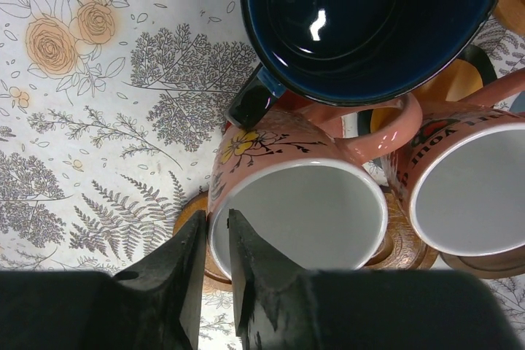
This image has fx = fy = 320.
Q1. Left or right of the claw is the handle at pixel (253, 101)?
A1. right

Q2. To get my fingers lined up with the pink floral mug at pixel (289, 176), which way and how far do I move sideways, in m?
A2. 0.041 right

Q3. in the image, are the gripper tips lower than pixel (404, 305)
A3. No

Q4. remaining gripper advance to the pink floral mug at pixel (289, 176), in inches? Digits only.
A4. 1.3

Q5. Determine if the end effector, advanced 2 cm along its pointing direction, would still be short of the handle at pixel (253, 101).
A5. Yes

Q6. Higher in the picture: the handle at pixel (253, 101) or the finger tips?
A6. The handle at pixel (253, 101)

